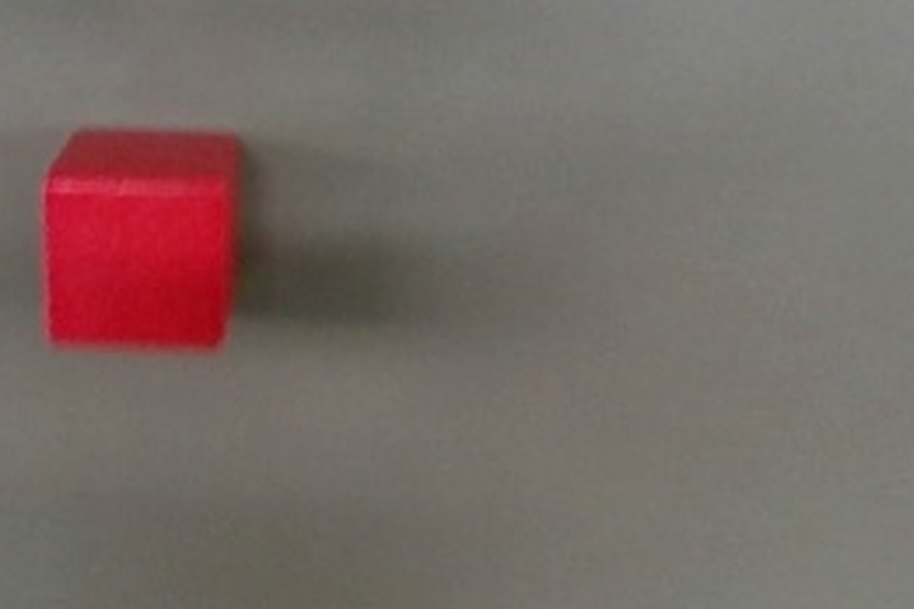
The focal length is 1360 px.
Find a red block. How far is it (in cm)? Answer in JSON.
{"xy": [138, 201], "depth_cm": 35.8}
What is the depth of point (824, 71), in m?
0.40
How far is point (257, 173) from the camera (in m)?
0.41
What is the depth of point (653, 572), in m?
0.45
